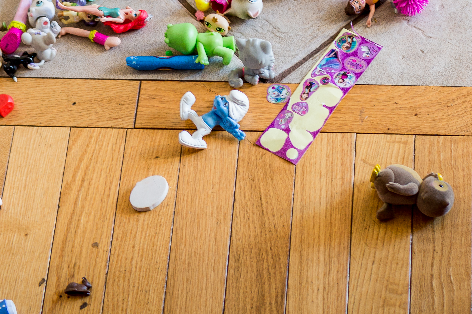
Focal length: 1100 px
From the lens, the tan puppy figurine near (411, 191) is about 1017 mm away.
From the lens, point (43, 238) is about 1066 mm away.
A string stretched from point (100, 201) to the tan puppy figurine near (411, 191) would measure 297 mm.
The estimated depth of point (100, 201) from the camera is 1079 mm.
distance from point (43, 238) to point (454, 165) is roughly 401 mm
